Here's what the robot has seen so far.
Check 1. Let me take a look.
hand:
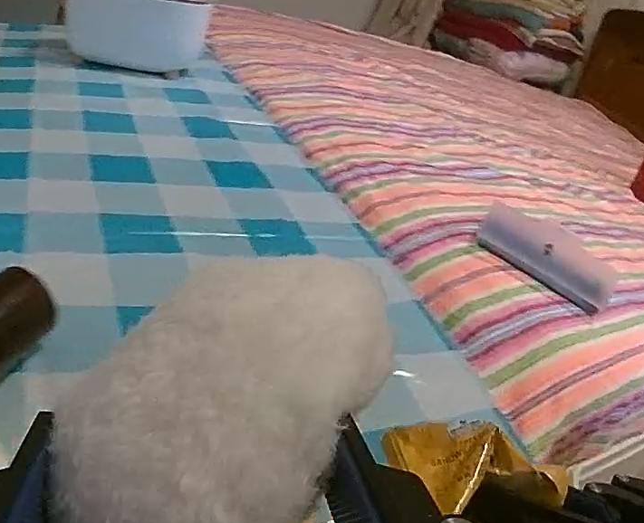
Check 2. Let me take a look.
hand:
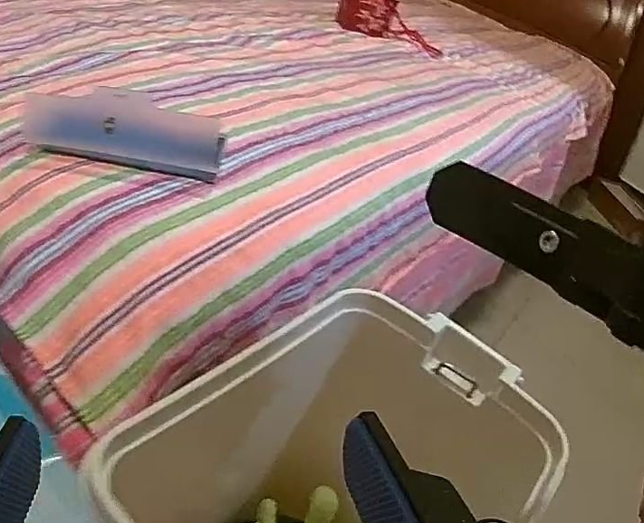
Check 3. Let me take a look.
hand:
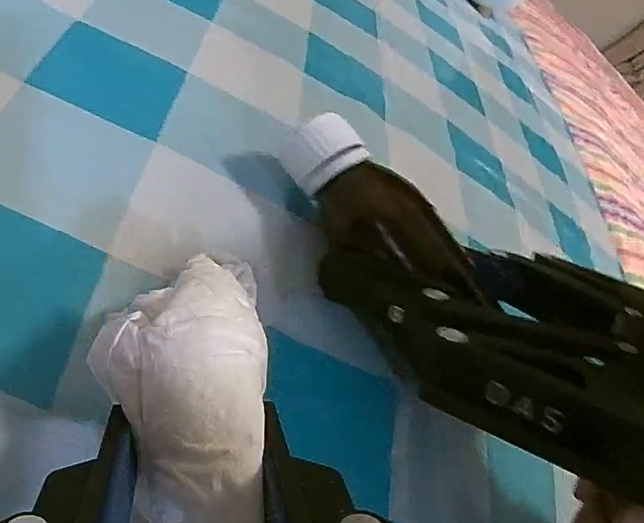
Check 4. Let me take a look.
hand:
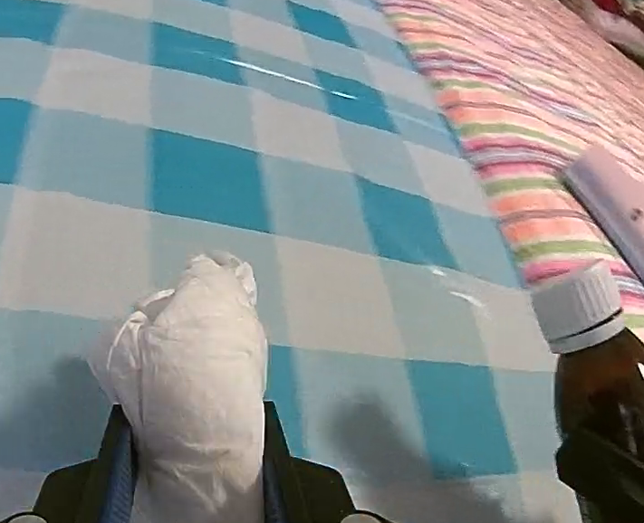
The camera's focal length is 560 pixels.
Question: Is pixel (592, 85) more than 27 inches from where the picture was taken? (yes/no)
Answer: yes

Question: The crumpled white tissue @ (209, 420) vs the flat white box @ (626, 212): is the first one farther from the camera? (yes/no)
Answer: no

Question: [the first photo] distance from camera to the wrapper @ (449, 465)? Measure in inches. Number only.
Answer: 7.1

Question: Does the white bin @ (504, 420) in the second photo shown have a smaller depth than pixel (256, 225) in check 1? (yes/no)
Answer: yes

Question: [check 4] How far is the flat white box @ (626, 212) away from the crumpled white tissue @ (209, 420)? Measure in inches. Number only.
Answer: 17.6

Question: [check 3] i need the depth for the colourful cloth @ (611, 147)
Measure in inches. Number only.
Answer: 28.6

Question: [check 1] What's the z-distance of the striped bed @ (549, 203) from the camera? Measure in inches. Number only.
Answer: 30.2

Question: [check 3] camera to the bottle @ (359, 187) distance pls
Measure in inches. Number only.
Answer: 7.6

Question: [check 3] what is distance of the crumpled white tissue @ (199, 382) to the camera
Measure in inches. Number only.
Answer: 3.9

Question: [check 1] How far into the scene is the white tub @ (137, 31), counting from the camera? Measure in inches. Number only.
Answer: 26.4

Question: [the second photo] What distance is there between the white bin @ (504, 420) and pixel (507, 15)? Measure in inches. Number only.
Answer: 77.8

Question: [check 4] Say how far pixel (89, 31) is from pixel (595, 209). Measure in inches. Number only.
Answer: 16.6

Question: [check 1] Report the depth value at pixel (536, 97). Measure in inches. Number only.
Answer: 73.2

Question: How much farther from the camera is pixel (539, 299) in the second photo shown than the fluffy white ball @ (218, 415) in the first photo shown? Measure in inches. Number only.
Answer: 48.2

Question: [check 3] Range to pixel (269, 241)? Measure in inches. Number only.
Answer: 8.2

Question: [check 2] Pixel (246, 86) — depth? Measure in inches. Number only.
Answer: 23.8

